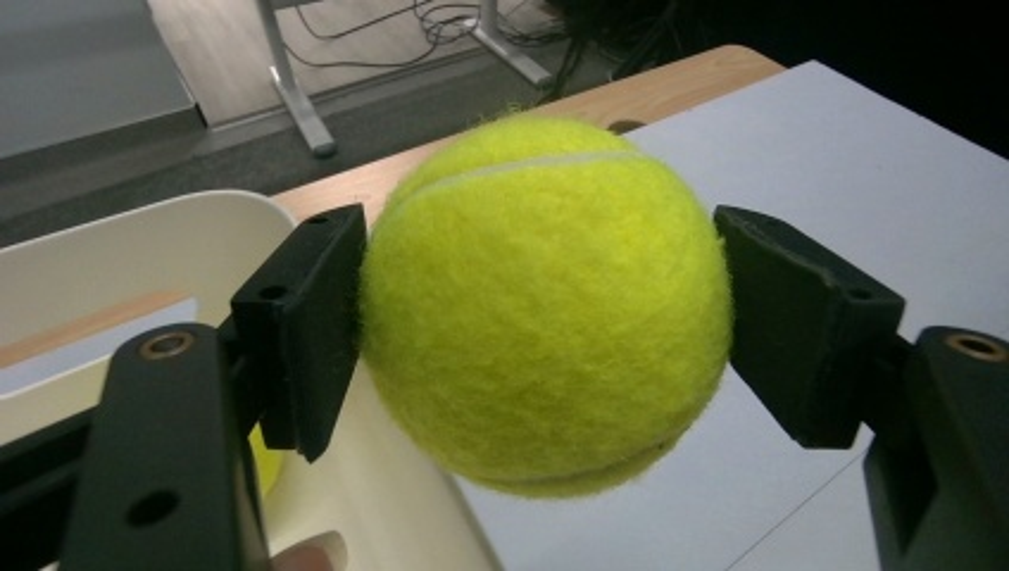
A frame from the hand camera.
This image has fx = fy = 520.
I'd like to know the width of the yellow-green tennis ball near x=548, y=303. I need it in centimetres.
Probably around 5.3 cm.
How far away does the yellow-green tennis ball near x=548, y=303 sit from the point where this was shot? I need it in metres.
Estimated at 0.060 m.
